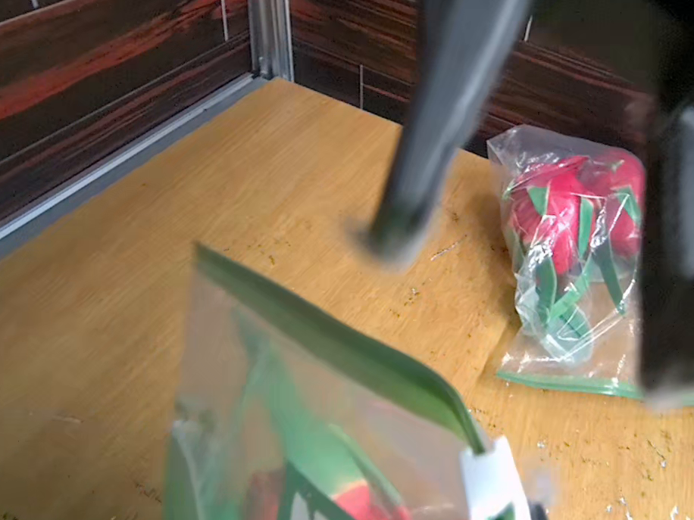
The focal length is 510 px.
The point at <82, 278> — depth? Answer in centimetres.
about 53.9 cm
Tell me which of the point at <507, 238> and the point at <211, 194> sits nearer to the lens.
the point at <507, 238>
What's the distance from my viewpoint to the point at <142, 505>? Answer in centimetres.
about 40.9 cm
